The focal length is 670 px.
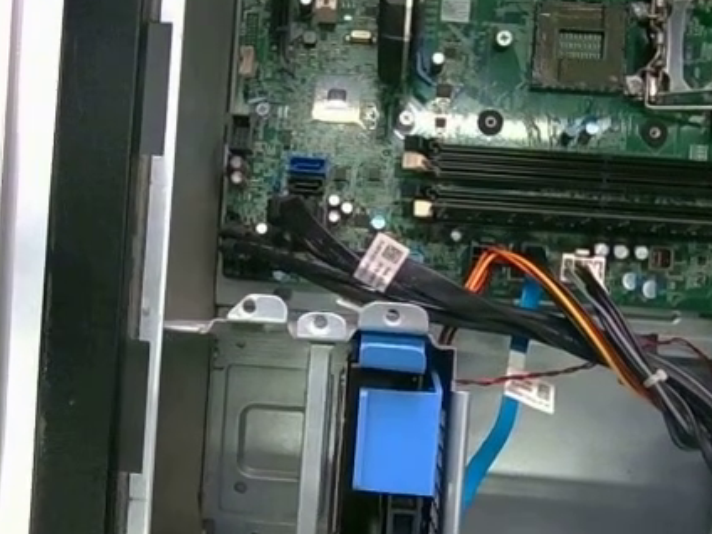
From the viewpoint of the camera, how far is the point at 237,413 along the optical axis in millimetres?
319

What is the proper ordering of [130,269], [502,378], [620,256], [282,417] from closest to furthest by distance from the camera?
[130,269] < [502,378] < [620,256] < [282,417]

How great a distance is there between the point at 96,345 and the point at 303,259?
0.115 meters

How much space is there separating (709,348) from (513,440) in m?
0.101

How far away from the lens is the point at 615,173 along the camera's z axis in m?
0.303

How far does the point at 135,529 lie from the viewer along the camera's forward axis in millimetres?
154

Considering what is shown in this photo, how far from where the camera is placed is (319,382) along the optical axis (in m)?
0.169

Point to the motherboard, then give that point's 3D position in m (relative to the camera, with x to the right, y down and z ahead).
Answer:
[531, 69], at (0.080, -0.090, 0.315)

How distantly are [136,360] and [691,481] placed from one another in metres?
0.279

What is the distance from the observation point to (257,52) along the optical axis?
0.317 meters

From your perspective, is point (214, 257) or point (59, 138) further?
point (214, 257)

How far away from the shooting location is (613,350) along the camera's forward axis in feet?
0.820

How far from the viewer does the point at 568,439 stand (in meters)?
0.318

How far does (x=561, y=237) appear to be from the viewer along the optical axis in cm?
29.9

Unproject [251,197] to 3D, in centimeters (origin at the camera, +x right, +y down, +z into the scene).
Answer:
(-4.8, -3.2, 31.1)

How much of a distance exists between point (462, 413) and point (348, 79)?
0.191 m

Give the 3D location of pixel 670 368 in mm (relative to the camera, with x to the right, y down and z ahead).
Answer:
(122, 39, 256)

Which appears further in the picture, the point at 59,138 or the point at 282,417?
the point at 282,417
